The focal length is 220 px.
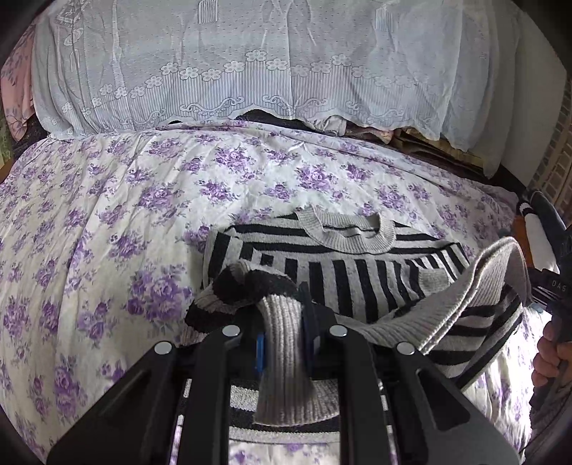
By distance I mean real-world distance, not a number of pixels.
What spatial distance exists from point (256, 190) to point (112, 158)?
0.34 metres

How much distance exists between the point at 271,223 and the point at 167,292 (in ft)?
0.52

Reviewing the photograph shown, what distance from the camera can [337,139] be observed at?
46.0 centimetres

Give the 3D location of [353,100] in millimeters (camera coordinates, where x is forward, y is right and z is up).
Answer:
(485, 184, 357)

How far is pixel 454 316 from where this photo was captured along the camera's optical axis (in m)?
0.11

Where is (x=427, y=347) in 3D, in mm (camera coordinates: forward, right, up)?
(96, 84, -66)

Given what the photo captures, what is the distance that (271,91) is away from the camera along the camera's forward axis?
0.49 meters

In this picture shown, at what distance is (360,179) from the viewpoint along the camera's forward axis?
41.2 centimetres

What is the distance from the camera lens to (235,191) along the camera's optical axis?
0.34m

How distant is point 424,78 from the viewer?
39.2 cm

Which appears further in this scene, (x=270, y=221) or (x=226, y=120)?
(x=226, y=120)

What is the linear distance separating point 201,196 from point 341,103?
446 millimetres

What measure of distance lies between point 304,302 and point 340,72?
0.58 m

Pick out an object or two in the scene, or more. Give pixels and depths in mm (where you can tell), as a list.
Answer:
- sweater [343, 272]: 233 mm
- floral sheet [107, 200]: 264 mm
- lace cover [250, 57]

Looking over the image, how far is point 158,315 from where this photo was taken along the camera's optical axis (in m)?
0.17

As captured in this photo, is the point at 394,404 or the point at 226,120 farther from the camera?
the point at 226,120

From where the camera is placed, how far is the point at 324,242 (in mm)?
277

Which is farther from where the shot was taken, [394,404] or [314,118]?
[314,118]
